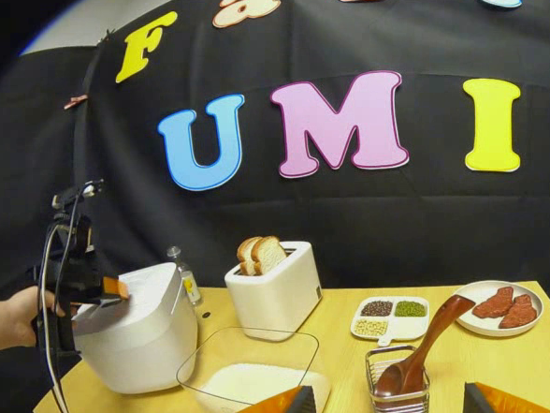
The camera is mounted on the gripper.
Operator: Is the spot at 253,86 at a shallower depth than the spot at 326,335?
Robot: no
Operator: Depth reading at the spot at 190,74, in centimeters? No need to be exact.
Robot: That's 89 centimetres.
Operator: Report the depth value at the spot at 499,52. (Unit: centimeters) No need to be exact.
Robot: Roughly 57 centimetres from the viewpoint.
